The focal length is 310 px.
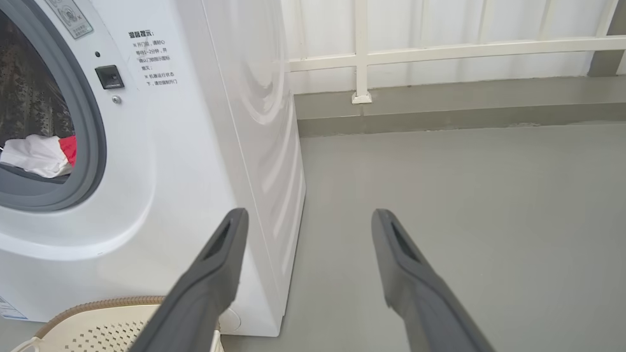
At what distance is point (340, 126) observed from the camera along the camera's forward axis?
3.926ft

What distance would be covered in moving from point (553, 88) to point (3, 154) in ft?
5.239

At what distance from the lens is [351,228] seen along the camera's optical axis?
30.76 inches

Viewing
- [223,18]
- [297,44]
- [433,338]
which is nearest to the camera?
[433,338]

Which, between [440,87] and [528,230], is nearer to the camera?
[528,230]

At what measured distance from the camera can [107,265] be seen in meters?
0.446

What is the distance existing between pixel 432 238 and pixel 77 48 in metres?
0.716

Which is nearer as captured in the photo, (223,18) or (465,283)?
(223,18)

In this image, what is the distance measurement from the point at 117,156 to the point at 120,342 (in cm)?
36.7

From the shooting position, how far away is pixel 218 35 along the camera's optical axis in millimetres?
326

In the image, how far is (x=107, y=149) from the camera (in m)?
0.354

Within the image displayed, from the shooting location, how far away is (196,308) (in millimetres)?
68

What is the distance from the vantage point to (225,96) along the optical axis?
1.121ft

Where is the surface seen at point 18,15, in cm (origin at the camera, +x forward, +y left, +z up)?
(27.4, 27.4, 15.0)

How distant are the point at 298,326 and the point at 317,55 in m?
1.056

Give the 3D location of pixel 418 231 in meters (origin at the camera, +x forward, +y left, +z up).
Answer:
(0.746, -0.250, -0.133)

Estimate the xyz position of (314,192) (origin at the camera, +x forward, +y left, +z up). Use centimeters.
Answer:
(92.5, -0.3, -5.1)

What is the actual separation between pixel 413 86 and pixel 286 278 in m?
1.068

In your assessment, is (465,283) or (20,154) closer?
(20,154)

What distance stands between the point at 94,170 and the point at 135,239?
10.5 centimetres

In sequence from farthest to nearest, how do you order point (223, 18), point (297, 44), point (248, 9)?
point (297, 44), point (248, 9), point (223, 18)

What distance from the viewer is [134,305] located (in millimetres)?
478

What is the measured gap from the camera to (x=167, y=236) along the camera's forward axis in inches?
15.76
